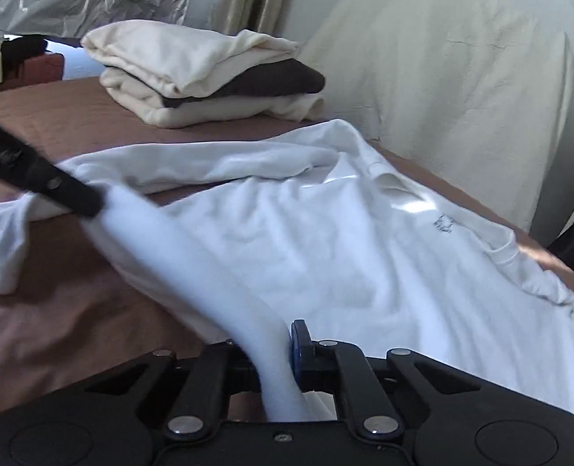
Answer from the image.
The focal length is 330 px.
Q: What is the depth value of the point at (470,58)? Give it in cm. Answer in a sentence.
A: The camera is separated from the point at (470,58) by 65.5 cm.
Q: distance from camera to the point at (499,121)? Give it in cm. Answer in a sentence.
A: From the lens, the point at (499,121) is about 66.1 cm away.
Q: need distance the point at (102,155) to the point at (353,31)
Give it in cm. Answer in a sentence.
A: The estimated distance from the point at (353,31) to the point at (102,155) is 84.1 cm.
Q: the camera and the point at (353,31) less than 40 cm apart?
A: nope
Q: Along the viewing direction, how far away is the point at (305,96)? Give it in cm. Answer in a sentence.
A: In this image, the depth of the point at (305,96) is roughly 58.1 cm.
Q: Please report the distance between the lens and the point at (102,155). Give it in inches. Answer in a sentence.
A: The distance between the lens and the point at (102,155) is 9.6 in.
